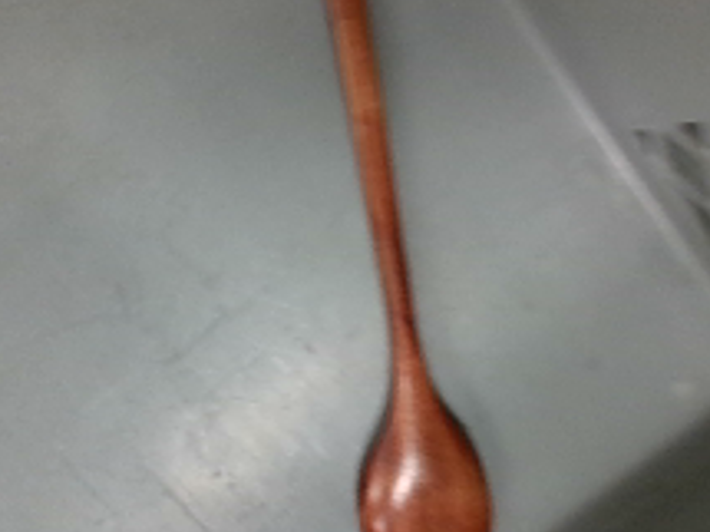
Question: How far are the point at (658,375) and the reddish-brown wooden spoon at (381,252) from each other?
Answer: 3.8 inches

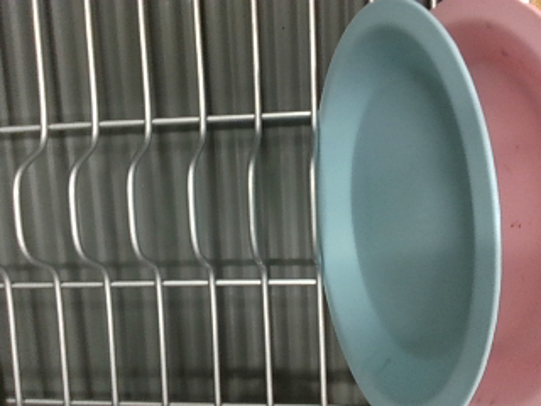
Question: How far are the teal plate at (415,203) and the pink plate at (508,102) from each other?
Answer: 2.3 inches

